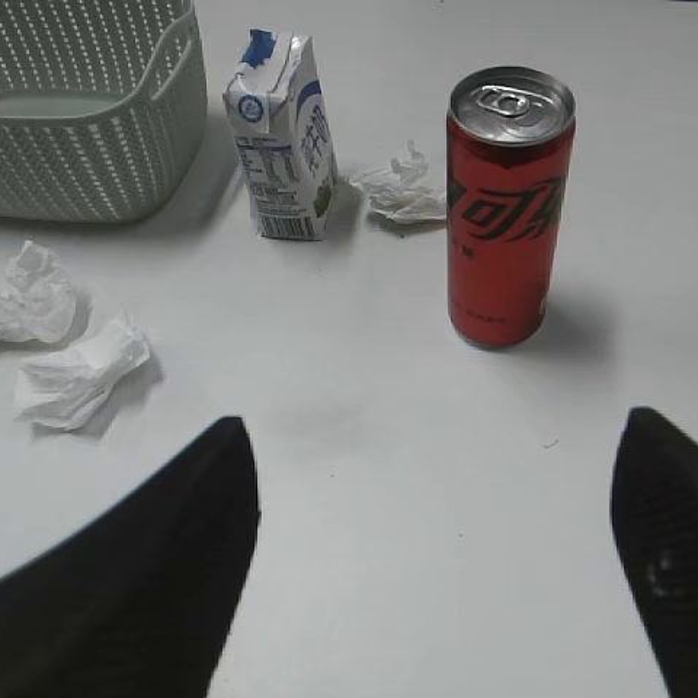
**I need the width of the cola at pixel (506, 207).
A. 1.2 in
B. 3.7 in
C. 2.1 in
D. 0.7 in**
C. 2.1 in

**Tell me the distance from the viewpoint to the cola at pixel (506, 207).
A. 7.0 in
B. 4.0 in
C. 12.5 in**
C. 12.5 in

